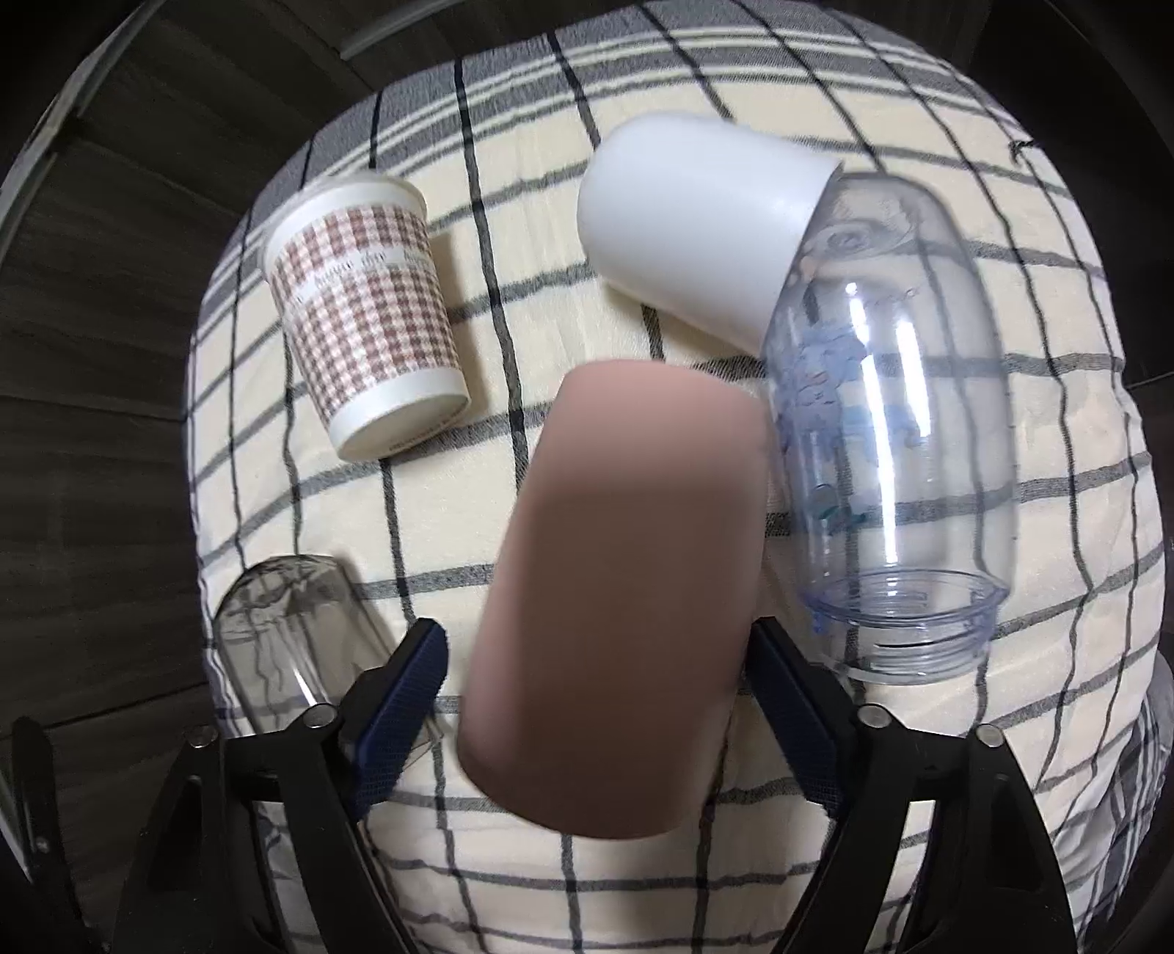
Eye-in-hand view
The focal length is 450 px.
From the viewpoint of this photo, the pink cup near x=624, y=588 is nine centimetres away.
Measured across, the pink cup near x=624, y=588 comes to six centimetres.
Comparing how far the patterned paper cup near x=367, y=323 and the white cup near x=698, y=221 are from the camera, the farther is the patterned paper cup.
